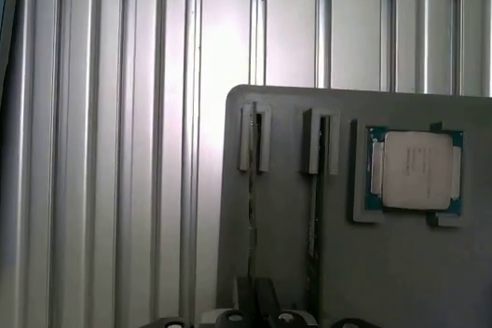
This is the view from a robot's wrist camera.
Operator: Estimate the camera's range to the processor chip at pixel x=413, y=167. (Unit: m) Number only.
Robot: 0.200
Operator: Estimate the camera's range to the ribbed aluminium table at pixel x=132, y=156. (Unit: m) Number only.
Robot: 0.223
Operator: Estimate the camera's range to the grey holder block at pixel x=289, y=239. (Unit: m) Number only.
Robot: 0.213
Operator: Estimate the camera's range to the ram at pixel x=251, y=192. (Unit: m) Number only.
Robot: 0.211
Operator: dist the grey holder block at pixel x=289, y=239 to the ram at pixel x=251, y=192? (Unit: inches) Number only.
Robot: 1.4
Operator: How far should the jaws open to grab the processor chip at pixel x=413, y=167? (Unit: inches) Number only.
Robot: 2.0
